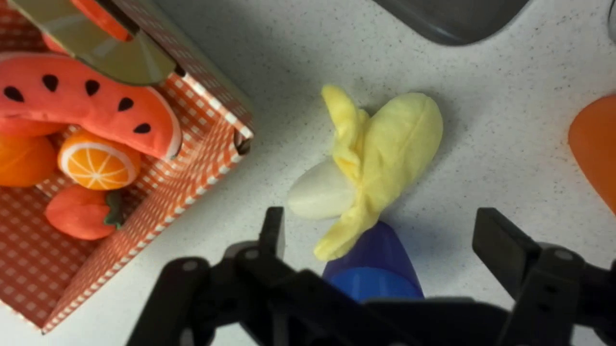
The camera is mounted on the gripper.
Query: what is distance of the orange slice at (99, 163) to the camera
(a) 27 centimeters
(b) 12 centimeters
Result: (a) 27 centimeters
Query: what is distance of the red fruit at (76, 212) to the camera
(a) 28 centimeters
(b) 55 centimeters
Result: (a) 28 centimeters
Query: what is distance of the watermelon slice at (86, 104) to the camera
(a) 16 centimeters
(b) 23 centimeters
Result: (b) 23 centimeters
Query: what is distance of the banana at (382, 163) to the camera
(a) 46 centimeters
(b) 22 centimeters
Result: (b) 22 centimeters
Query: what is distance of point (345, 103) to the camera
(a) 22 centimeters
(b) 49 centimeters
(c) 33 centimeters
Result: (a) 22 centimeters
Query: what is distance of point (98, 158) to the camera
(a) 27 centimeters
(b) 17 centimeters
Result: (a) 27 centimeters
